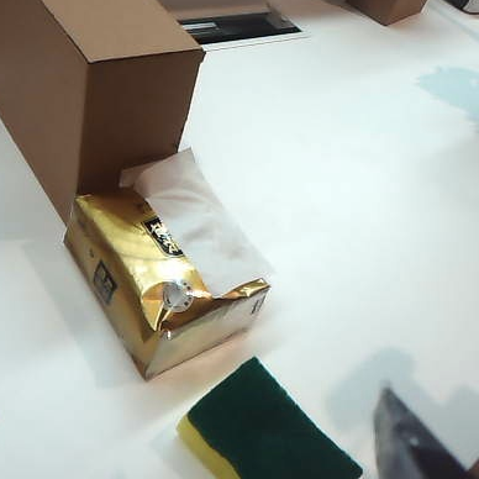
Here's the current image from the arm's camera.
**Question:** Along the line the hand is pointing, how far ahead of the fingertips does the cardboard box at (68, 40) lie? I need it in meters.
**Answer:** 0.304 meters

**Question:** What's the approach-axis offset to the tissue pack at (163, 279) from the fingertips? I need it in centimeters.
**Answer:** 23.9 centimeters

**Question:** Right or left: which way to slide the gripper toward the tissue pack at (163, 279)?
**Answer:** Left

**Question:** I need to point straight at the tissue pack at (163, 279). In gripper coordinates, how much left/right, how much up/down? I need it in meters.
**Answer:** 0.041 meters left, 0.164 meters down

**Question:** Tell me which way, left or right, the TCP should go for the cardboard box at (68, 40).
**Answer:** Left

